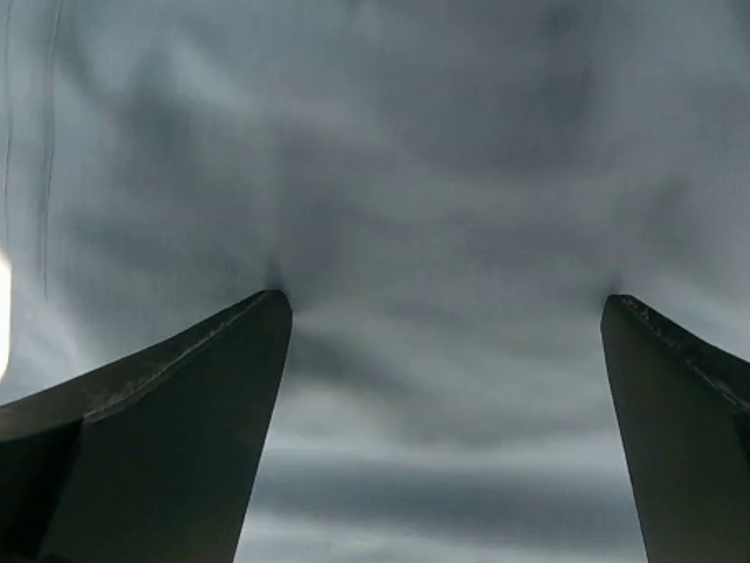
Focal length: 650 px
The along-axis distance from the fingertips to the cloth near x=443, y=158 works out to 1.2 centimetres.
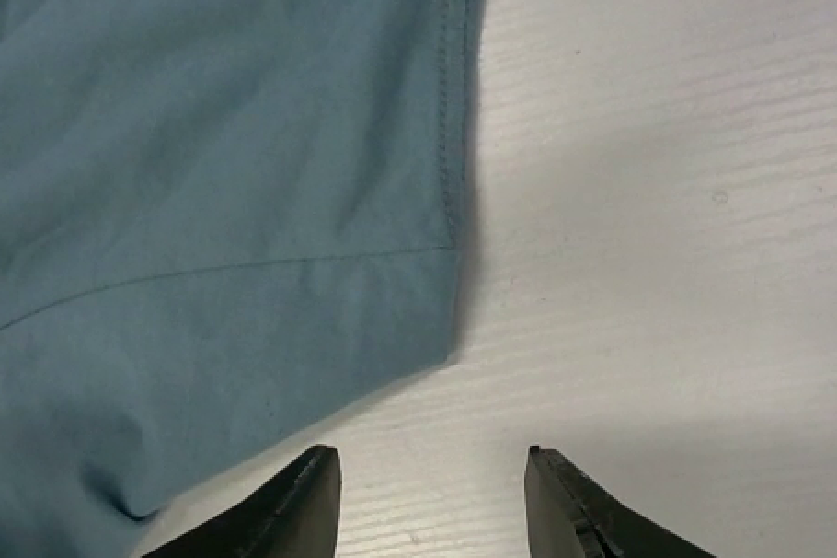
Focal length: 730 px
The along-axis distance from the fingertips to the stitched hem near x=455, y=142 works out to 8.7 centimetres.
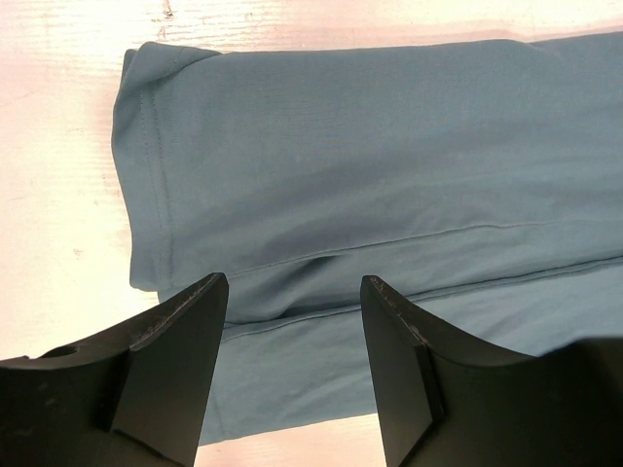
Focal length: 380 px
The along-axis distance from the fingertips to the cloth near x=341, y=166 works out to 9.7 centimetres.
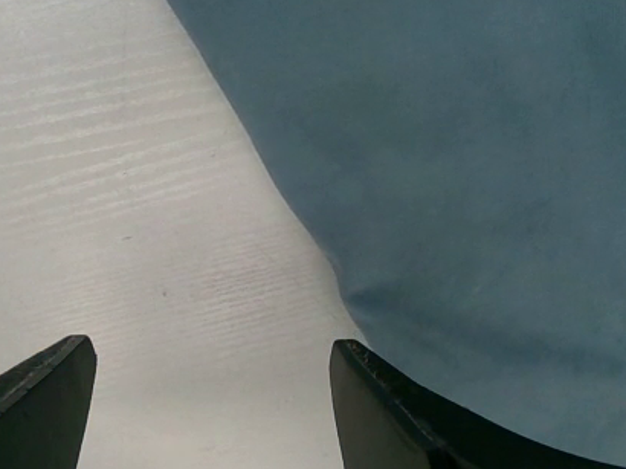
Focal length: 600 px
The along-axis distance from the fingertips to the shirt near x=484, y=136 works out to 9.1 centimetres.
